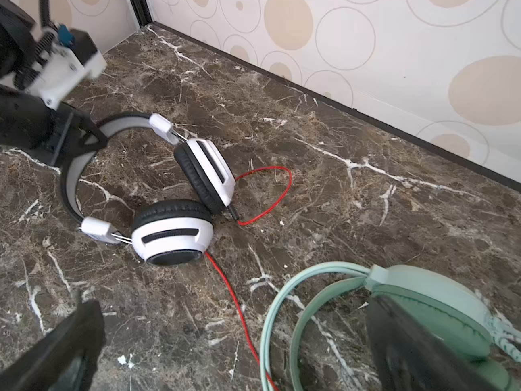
### Could you estimate how far the mint-green headset at (436, 303) is from the fingertips of the gripper (meters)? Round it.
~0.25 m

### How big is the gap between the gripper tips and the white headset at (170, 235) (meters)? Round it.
~0.21 m

